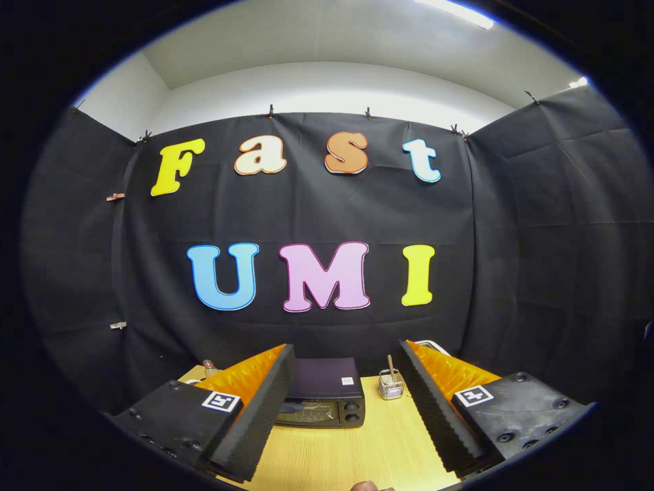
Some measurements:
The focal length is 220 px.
3D distance between the dark toaster oven at (x=323, y=394) and the surface at (x=424, y=185) (centimetres) = 109
